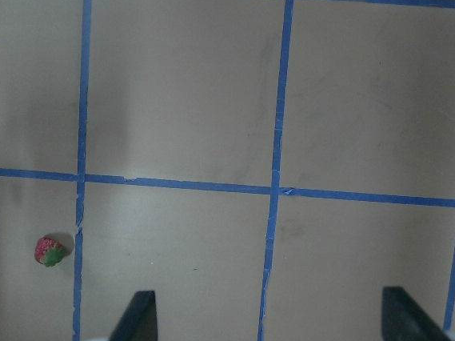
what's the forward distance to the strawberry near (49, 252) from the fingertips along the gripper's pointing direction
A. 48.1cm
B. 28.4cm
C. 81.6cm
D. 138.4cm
B.
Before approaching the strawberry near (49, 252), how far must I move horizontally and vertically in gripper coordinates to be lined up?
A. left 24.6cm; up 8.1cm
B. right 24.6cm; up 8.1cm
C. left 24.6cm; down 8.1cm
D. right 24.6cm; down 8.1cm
C.
